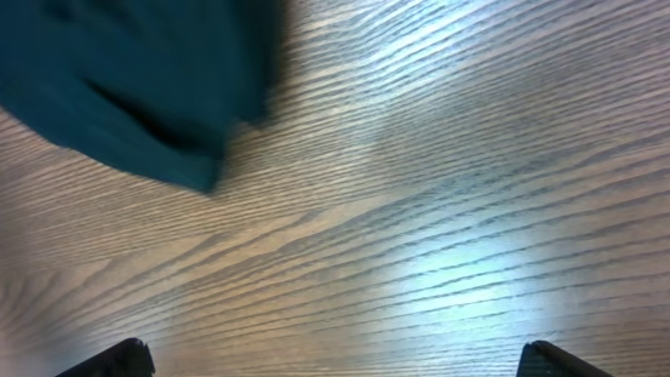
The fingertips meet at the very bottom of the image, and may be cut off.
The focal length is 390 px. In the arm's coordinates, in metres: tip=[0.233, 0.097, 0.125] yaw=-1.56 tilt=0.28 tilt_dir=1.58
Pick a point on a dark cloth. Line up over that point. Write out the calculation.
Dark cloth: at (129, 76)
Spot straight below the gripper: (405, 182)
Offset right in the picture ≈ -0.163 m
Offset up in the picture ≈ 0.050 m
Picture right, in the arm's axes = (cos(yaw), sin(yaw)) = (cos(-1.56), sin(-1.56)) = (0.011, -1.000)
Picture up, in the arm's axes = (-sin(yaw), cos(yaw)) = (1.000, 0.011)
Move = offset right × picture right + offset up × picture up = -0.163 × (0.011, -1.000) + 0.050 × (1.000, 0.011) = (0.048, 0.164) m
Goal = tip + move = (0.233, 0.097) + (0.048, 0.164) = (0.281, 0.261) m
Distance to move = √(0.048² + 0.164²) = 0.171 m
Already lined up (within 0.02 m)? 0.171 ≥ 0.02, so no
